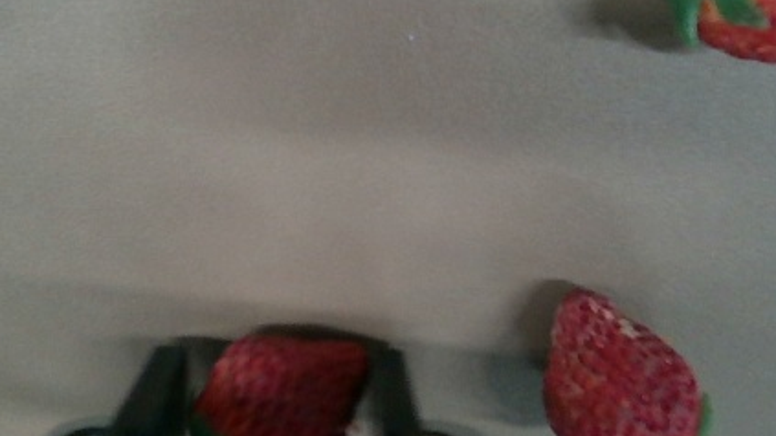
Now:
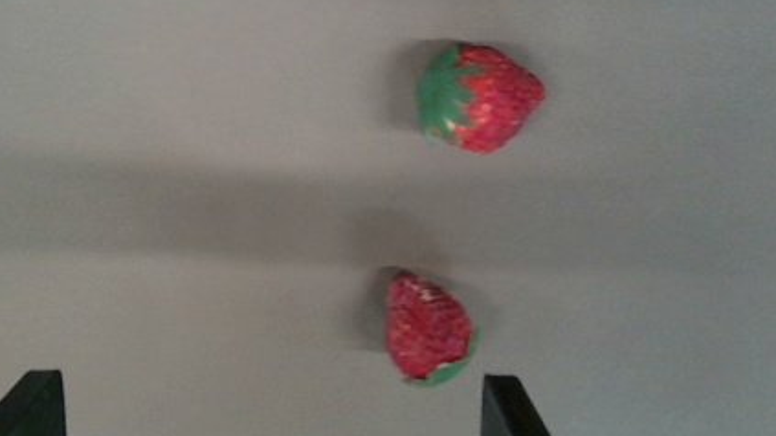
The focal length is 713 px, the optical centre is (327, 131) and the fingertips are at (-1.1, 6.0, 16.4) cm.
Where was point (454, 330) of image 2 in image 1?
[681, 392]
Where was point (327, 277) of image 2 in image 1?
[451, 289]
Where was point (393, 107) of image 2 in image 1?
out of view
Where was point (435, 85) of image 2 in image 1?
out of view
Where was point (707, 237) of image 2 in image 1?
out of view
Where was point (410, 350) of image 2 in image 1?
[605, 421]
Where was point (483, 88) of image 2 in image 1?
out of view
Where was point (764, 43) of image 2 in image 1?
out of view
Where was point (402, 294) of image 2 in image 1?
[586, 322]
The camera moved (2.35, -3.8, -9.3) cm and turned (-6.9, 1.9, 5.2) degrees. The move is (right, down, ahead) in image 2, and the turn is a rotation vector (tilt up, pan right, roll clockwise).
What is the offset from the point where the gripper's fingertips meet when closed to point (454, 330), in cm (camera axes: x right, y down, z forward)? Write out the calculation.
Match in image 1: (681, 392)
Lens distortion: small
Corrected for the turn = (681, 392) rotated by (6.9, -1.9, -5.2) degrees = (658, 265)
Disparity in x = 658 - 454 = 204 px
Pixels from centre = 658 - 327 = 331 px
Depth = (focal length * move right - pixels from centre * move ahead) / disparity = (713 * 2.35 - 331 * (-9.3)) / 204 = (1675.55 - (-3078.3)) / 204 = 4753.85 / 204 = 23.3 cm
Right of the camera = (x - centre x) * depth / focal length = (454 - 327) * 23.3 / 713 = 4.2 cm
Down from the camera = (y - centre y) * depth / focal length = (330 - 131) * 23.3 / 713 = 6.5 cm
From the fingertips = (right, down, depth) - fingertips = (4.2, 6.5, 23.3) - (-1.1, 6.0, 16.4) = (5.3, 0.5, 6.9) cm
Between the fingers? no
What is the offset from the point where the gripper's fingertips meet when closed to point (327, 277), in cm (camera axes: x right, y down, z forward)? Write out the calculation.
Match in image 1: (451, 289)
Lens distortion: small
Corrected for the turn = (451, 289) rotated by (6.9, -1.9, -5.2) degrees = (434, 190)
Disparity in x = 434 - 327 = 107 px
Pixels from centre = 434 - 327 = 107 px
Depth = (focal length * move right - pixels from centre * move ahead) / disparity = (713 * 2.35 - 107 * (-9.3)) / 107 = (1675.55 - (-995.1)) / 107 = 2670.65 / 107 = 25.0 cm
Right of the camera = (x - centre x) * depth / focal length = (327 - 327) * 25.0 / 713 = 0.0 cm
Down from the camera = (y - centre y) * depth / focal length = (277 - 131) * 25.0 / 713 = 5.1 cm
From the fingertips = (right, down, depth) - fingertips = (0.0, 5.1, 25.0) - (-1.1, 6.0, 16.4) = (1.1, -0.9, 8.6) cm
Between the fingers? no
